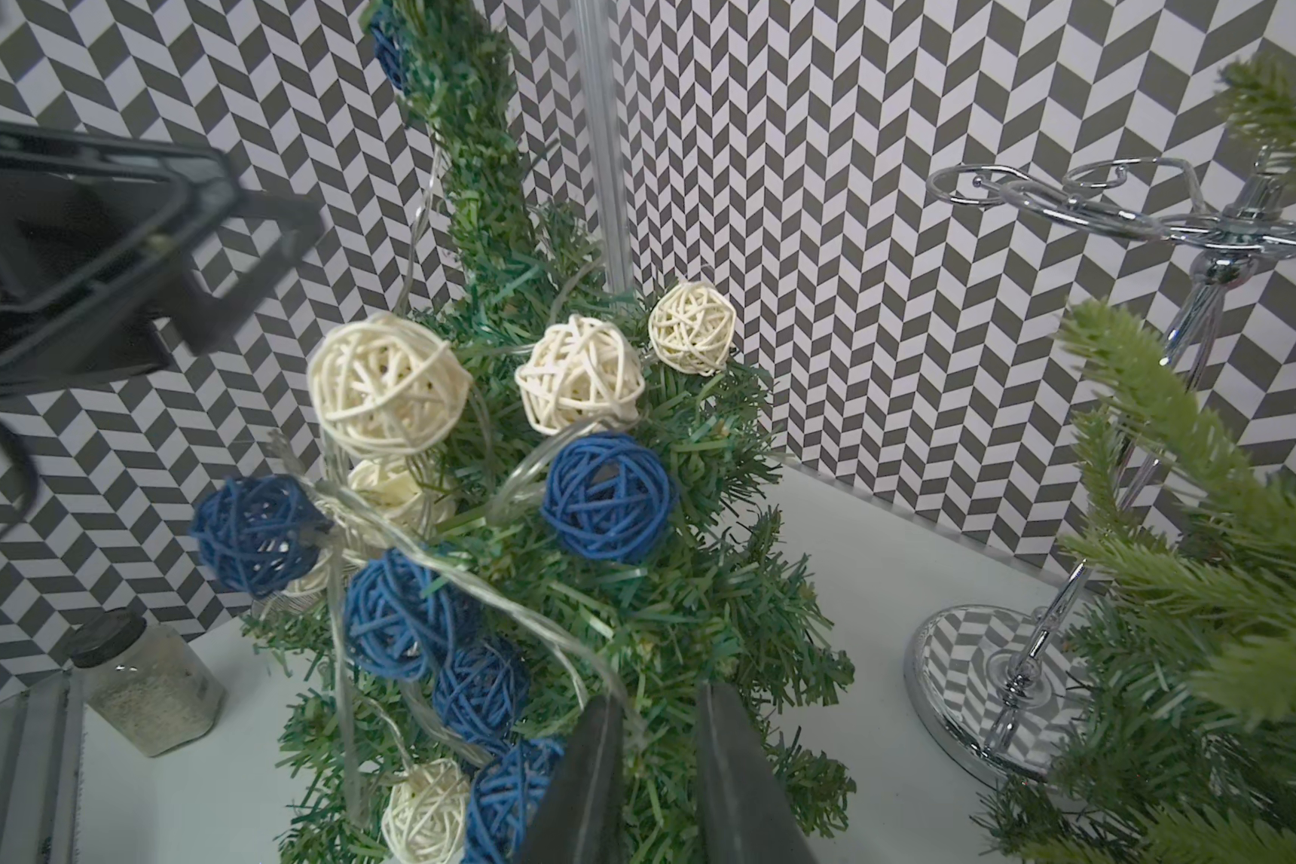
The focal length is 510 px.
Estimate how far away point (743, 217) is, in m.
0.605
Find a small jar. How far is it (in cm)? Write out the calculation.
Location: (145, 680)
Opposite edges: (93, 619), (193, 740)
Size in the image = sqrt((193 - 93)**2 + (740 - 619)**2) = 157 px
Actual size ~ 12.1 cm
Depth = focal length * actual size / size in the image = 510 * 12.1 / 157 = 39.3 cm
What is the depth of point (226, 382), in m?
0.546
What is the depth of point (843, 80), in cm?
46.4
